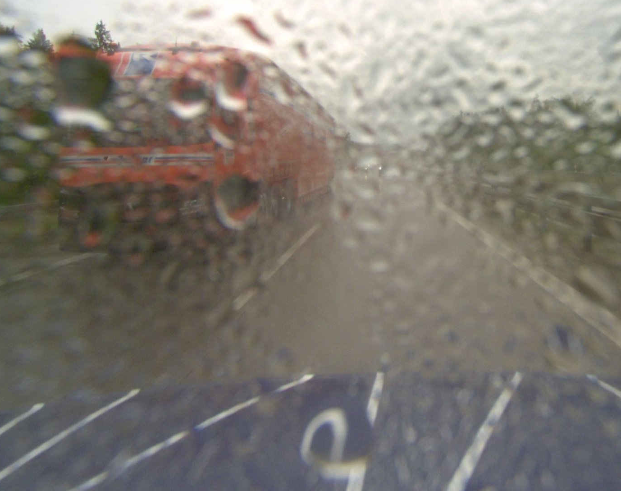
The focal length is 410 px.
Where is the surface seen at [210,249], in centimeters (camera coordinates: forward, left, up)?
(687, 150, -1)

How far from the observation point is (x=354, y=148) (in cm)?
328

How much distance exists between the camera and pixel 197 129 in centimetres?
746

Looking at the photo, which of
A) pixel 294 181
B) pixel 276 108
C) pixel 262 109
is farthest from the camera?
pixel 294 181

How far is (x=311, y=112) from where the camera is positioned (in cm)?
1486

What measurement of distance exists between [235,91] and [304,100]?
6.44 metres

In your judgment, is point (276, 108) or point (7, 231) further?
point (7, 231)

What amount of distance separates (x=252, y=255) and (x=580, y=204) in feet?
19.1

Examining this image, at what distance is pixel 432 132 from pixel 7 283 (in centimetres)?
683

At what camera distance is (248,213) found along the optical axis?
7837 millimetres

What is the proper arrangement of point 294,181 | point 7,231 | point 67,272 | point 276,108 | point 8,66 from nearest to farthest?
1. point 67,272
2. point 276,108
3. point 294,181
4. point 7,231
5. point 8,66

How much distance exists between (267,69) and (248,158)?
216cm

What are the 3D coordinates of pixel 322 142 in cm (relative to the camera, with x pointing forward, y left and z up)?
(1796, -55, 453)

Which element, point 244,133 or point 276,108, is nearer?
point 244,133

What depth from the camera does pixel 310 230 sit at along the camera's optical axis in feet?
34.4

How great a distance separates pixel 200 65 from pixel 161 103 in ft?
2.86

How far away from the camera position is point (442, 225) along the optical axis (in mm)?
9878

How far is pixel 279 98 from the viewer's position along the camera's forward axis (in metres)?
9.96

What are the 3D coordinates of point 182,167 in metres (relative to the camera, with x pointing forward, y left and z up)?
(6.53, 1.89, 1.20)

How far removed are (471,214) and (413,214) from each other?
1959 millimetres

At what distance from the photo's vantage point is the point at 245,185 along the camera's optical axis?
808cm

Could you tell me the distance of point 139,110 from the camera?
8.12 meters

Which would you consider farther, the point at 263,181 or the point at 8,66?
the point at 8,66
